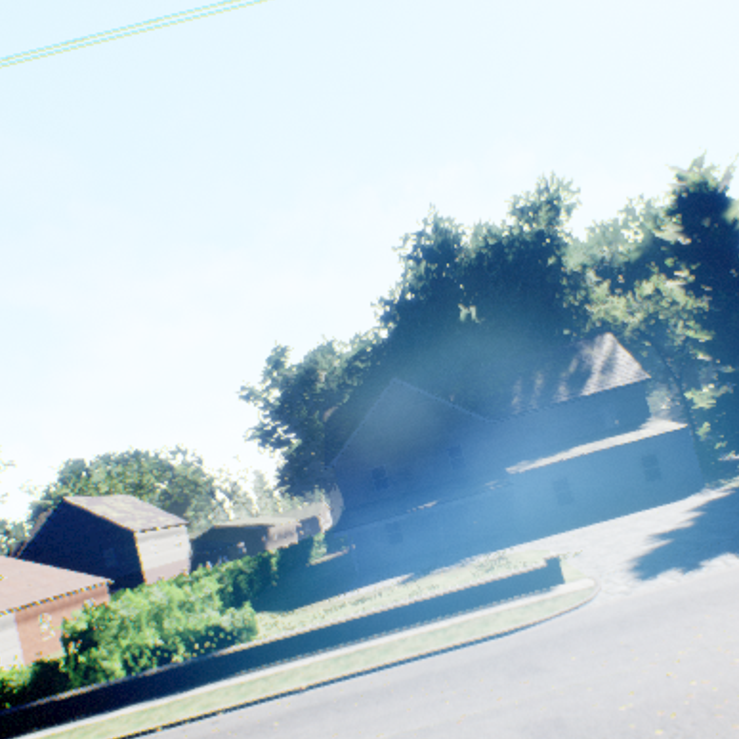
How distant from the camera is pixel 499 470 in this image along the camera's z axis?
36.3 metres

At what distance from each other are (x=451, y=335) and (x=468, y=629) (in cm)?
4095

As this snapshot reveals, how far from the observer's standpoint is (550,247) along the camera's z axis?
51.0 m

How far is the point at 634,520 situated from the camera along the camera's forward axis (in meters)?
26.1

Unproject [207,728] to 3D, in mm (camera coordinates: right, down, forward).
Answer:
(-3599, 8120, 13513)

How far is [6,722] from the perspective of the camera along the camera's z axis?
18532 mm

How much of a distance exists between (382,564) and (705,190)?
89.4 ft

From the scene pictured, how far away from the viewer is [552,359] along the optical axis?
4188 cm

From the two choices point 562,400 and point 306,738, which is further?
point 562,400

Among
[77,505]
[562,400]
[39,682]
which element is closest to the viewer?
[39,682]

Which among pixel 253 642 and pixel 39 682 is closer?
pixel 253 642

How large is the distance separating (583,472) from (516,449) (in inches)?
239

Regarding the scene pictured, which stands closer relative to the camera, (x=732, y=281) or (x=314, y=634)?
(x=314, y=634)

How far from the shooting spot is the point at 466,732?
9.00 meters

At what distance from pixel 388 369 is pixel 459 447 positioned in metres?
17.8

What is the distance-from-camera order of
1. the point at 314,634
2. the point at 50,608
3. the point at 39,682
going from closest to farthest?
the point at 314,634, the point at 39,682, the point at 50,608

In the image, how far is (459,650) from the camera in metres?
13.8

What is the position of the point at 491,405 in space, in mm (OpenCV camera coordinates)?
(8127, 2471, 39095)

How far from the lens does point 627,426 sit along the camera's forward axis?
1415 inches

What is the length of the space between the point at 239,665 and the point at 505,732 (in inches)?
453

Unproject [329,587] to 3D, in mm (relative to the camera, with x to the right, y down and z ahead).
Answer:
(-2113, 12317, 33704)

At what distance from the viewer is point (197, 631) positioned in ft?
62.3

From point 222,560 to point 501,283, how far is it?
44.4m
